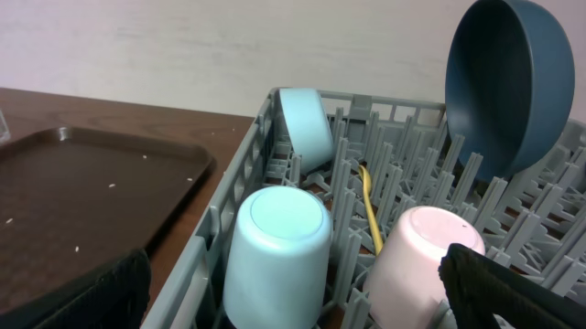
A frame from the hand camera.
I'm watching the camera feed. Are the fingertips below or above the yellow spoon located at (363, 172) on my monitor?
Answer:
below
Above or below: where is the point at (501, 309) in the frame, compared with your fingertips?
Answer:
below
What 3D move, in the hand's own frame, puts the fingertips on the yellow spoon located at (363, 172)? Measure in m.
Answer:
0.098 to the right, 0.109 down, 0.294 forward
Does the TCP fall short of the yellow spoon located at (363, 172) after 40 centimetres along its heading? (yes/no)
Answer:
no
